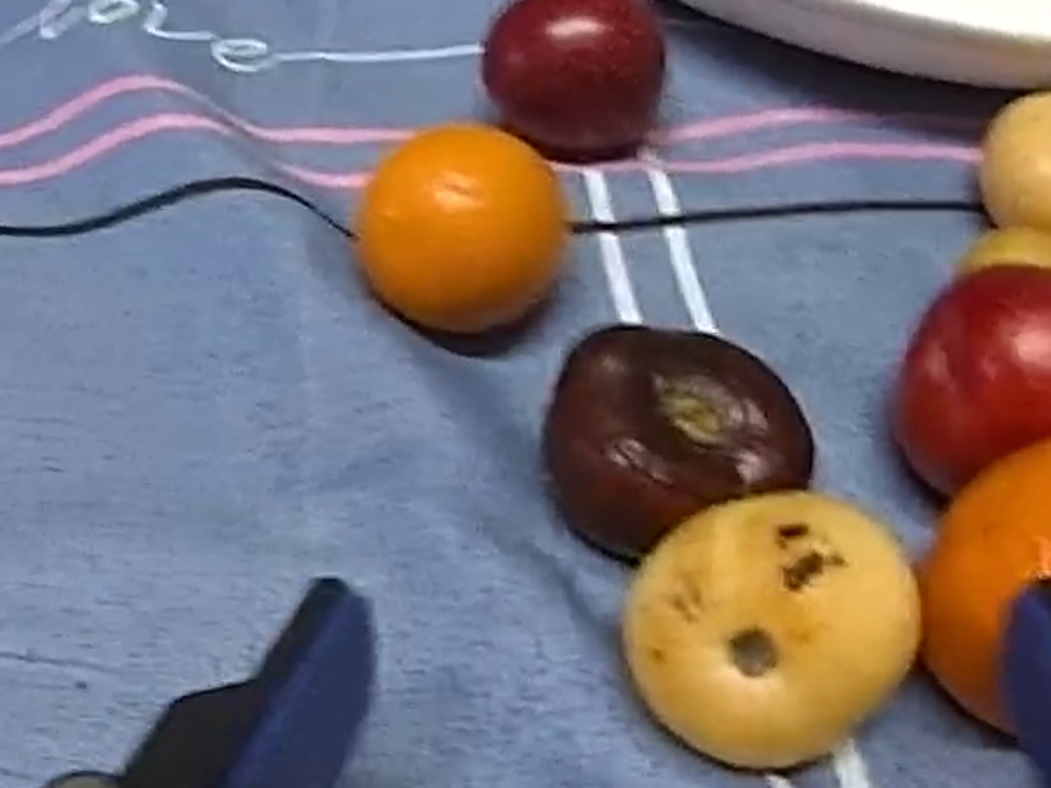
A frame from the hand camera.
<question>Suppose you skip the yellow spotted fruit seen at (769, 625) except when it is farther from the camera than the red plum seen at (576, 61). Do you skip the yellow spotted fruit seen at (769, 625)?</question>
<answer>Yes.</answer>
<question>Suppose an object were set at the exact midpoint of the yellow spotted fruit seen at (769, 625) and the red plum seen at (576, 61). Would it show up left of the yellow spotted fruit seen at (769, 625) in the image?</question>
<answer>Yes.</answer>
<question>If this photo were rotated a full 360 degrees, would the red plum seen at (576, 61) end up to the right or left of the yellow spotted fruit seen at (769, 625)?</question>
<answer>Left.</answer>
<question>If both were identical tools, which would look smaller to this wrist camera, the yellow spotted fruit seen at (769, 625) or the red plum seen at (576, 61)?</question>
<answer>The red plum.</answer>
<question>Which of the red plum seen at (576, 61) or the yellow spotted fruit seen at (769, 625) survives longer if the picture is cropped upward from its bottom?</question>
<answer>The red plum.</answer>
